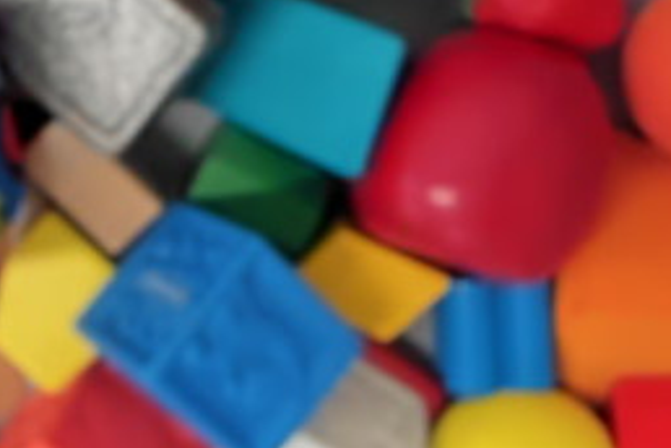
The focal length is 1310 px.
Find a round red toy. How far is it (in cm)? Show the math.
Position in the image: (485, 178)
Endpoints: (449, 267), (539, 42)
Apparent size = sqrt((539 - 449)^2 + (267 - 42)^2) = 242 px
Physical size: about 7.3 cm
Depth = focal length * physical size / apparent size = 1310 * 7.3 / 242 = 39.5 cm
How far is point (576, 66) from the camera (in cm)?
39.8
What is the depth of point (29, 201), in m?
0.419
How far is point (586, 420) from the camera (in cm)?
43.5
